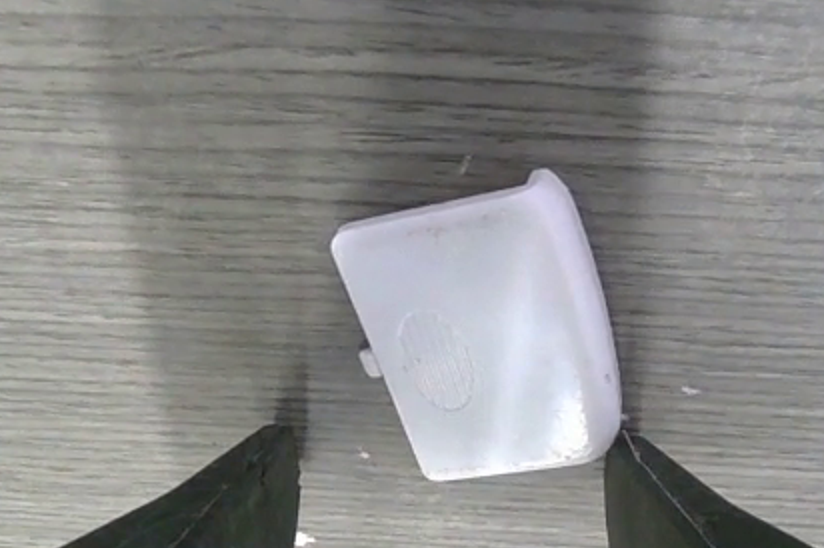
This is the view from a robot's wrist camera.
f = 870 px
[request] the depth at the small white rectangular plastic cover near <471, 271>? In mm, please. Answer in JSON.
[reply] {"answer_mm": 124}
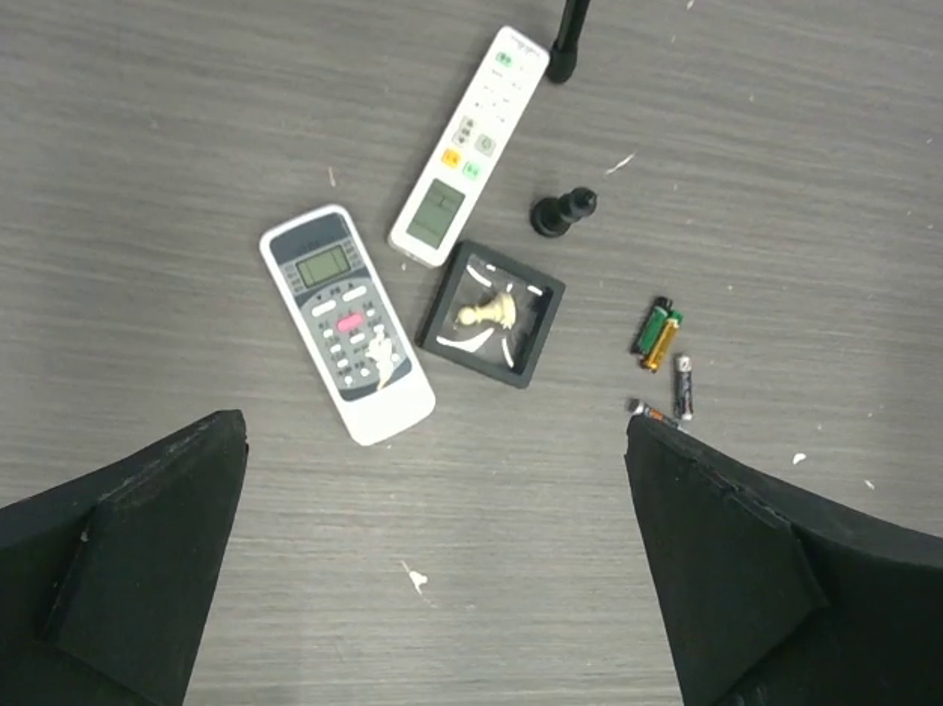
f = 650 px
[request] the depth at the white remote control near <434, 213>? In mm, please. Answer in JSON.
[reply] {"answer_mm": 377}
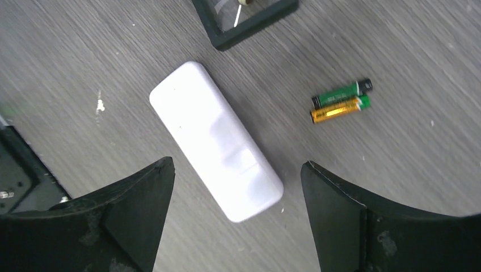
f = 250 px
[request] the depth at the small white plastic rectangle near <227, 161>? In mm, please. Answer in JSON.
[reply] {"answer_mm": 198}
